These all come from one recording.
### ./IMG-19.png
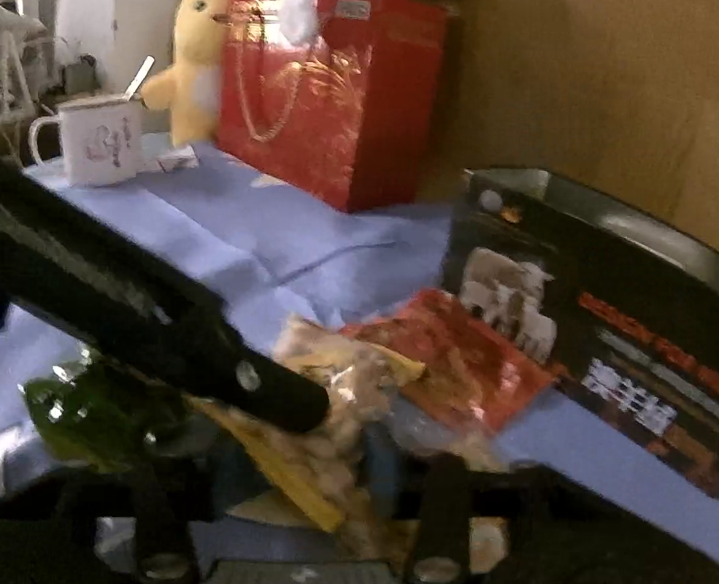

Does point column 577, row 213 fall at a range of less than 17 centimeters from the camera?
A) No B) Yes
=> A)
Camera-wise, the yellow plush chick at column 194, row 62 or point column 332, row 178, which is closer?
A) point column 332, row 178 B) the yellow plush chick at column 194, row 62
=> A)
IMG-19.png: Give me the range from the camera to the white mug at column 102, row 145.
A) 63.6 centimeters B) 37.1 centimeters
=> B)
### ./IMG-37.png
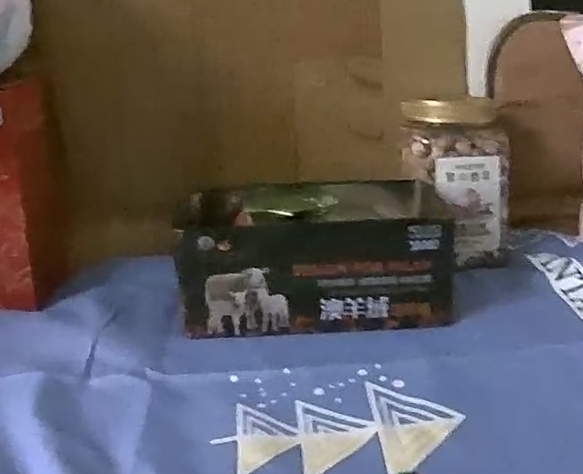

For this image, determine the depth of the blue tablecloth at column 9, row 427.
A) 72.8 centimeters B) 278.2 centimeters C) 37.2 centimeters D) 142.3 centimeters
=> C)
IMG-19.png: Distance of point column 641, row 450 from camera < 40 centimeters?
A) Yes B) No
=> A)
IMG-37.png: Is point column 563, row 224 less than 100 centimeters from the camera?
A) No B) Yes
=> B)
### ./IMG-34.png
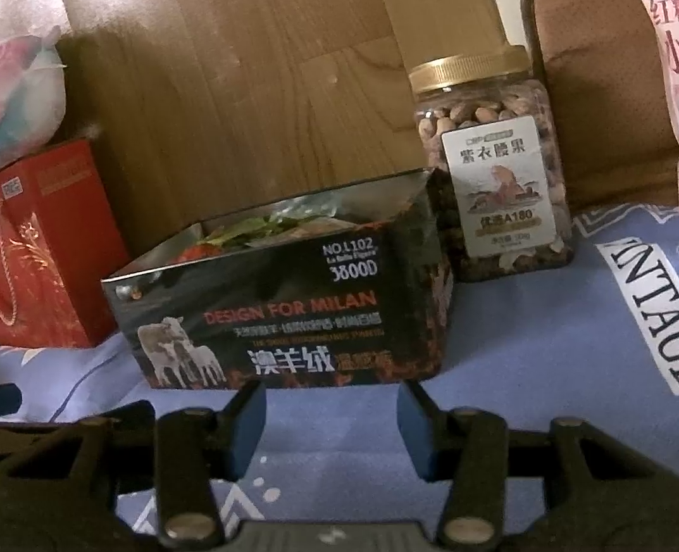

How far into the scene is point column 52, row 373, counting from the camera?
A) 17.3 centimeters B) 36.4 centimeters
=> B)
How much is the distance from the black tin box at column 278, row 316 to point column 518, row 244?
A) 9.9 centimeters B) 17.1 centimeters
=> B)
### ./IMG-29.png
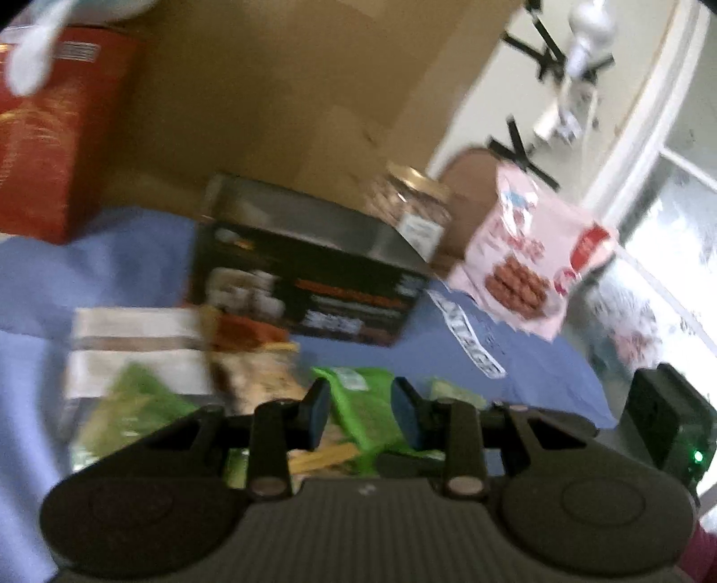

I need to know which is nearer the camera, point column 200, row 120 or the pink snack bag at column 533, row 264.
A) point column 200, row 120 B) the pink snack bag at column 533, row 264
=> A)
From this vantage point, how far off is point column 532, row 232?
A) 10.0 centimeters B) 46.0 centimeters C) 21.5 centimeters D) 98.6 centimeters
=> B)
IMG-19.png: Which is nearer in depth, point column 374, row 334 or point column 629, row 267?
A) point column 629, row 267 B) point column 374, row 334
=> A)
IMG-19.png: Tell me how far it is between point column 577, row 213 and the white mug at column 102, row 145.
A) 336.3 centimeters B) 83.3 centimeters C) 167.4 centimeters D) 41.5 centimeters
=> D)
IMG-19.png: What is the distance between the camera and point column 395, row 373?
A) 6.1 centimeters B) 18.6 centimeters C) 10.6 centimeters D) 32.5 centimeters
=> B)
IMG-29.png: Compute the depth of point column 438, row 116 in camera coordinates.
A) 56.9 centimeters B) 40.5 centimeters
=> B)
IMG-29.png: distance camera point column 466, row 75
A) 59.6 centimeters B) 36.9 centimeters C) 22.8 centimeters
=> B)
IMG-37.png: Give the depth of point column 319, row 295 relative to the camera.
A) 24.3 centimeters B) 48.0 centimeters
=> B)
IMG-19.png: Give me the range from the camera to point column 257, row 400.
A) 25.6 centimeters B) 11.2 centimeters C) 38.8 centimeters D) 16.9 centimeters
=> B)
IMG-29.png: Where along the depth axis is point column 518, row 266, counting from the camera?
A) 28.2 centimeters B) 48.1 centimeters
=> B)
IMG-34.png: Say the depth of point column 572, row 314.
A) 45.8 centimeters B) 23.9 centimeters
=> B)
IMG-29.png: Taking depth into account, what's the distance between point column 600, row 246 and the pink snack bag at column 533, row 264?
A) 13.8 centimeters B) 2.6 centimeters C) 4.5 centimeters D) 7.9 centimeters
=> A)
